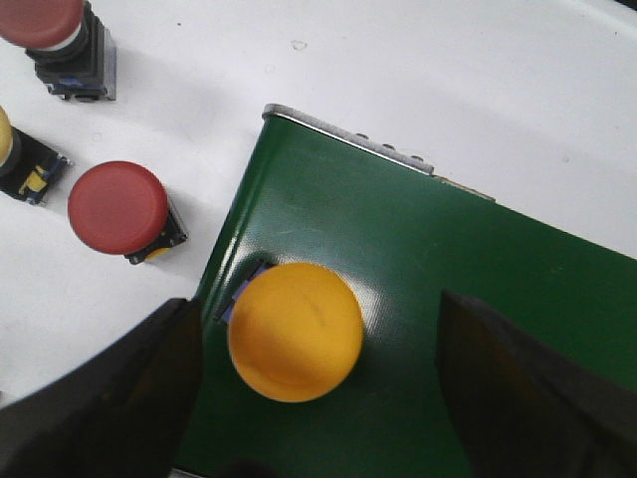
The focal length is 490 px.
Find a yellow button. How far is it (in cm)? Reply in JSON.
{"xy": [295, 332], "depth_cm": 13.0}
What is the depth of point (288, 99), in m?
0.291
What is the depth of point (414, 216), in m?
0.220
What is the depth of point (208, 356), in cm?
20.2
